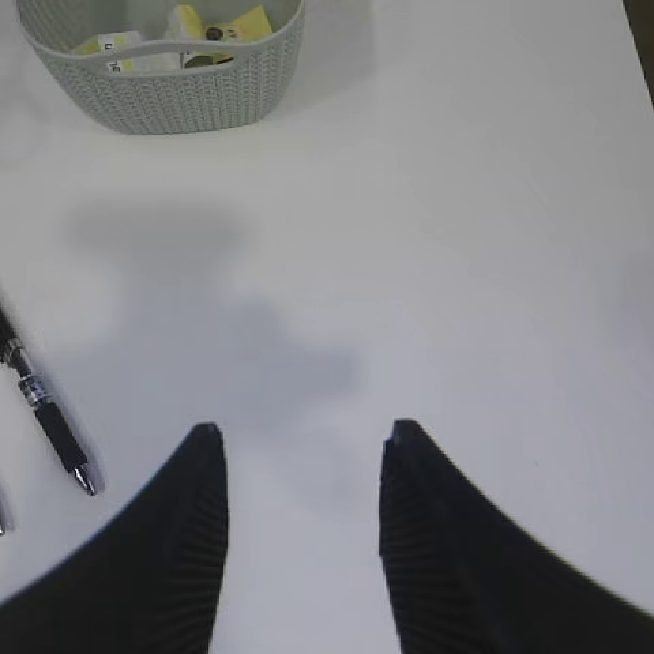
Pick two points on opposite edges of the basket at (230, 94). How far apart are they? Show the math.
Actual size ≈ 13.2 cm
Edge pixels: (45, 66), (294, 66)
Size in pixels = 294 - 45 = 249 px
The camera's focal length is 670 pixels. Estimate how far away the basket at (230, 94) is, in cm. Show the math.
Distance = focal length * actual size / size in pixels = 670 * 13.2 / 249 = 35.5 cm
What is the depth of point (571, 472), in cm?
36.1
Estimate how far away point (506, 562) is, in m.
0.08
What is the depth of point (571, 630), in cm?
6.2
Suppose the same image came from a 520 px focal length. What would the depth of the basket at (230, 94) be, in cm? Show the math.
Distance = focal length * actual size / size in pixels = 520 * 13.2 / 249 = 27.6 cm
